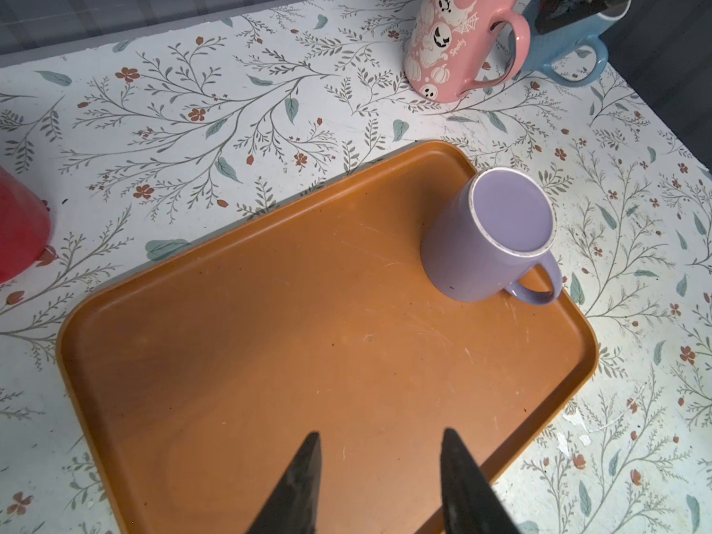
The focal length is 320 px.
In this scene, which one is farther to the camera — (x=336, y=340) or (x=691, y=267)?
(x=691, y=267)

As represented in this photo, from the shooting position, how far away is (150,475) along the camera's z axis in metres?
0.223

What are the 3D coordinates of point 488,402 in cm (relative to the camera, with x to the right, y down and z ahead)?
(11.5, 10.9, 26.5)

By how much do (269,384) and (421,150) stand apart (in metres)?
0.261

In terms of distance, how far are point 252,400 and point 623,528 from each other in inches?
12.63

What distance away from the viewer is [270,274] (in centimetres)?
27.8

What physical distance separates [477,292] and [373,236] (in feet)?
0.349

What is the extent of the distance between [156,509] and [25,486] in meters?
0.079

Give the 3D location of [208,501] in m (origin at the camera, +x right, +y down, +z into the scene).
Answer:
(-0.098, 0.147, 0.222)

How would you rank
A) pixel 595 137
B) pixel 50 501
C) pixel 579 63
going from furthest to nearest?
pixel 579 63, pixel 595 137, pixel 50 501

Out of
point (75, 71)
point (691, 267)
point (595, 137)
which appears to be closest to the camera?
point (75, 71)

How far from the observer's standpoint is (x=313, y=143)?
1.093ft

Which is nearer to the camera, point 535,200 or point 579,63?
point 535,200

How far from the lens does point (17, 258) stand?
0.246m

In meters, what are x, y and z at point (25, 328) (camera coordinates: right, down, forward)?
(-0.233, 0.041, 0.246)

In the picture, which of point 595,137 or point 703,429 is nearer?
point 703,429

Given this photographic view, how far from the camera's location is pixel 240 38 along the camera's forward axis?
14.39 inches

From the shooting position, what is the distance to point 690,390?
29.7 centimetres

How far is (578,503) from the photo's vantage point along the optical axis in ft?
0.821

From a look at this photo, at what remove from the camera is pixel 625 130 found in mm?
412

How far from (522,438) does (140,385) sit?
29.7 cm

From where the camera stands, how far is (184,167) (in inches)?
11.98

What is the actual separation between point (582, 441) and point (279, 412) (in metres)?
0.263
